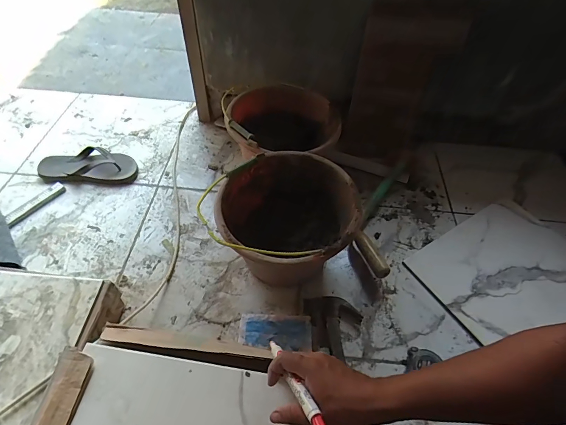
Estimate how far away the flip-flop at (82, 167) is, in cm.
94.4
